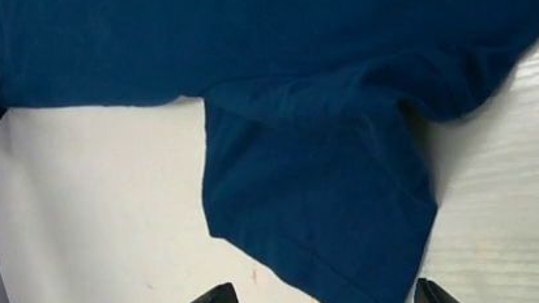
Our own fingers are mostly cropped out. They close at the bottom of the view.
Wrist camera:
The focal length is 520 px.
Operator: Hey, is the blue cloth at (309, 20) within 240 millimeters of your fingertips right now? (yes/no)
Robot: Yes.
